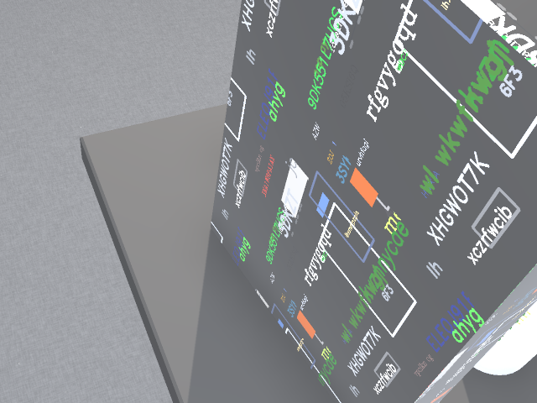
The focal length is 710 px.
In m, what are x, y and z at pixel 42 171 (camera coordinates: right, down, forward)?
(-0.426, -0.056, 1.337)

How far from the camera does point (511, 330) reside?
1.413ft

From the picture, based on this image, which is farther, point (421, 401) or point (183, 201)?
point (183, 201)

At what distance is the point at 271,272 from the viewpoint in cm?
45.2

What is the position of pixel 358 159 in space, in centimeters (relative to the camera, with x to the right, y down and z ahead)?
(4.0, -1.9, 31.8)

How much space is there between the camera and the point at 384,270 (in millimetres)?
337

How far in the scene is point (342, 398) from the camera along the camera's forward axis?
0.437 metres

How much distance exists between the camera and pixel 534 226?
9.60 inches

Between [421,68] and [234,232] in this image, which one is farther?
[234,232]

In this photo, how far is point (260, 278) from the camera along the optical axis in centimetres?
47.1

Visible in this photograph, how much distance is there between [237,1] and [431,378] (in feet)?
4.861

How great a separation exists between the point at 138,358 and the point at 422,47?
0.986 meters

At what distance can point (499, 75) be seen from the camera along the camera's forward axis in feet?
0.755

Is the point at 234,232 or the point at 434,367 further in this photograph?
the point at 234,232

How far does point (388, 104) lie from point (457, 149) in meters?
0.037

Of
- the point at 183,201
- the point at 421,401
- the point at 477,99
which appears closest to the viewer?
the point at 477,99

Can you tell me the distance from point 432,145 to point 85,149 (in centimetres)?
33.6

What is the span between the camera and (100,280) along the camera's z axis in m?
1.224

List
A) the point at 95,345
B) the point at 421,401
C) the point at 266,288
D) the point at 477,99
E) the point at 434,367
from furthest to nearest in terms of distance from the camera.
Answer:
the point at 95,345 > the point at 266,288 > the point at 421,401 > the point at 434,367 > the point at 477,99

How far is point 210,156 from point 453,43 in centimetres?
32.8

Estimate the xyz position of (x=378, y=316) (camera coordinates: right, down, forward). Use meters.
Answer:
(0.056, 0.058, 0.359)

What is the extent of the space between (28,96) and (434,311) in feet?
4.209

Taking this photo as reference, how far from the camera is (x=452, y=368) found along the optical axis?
0.350 meters
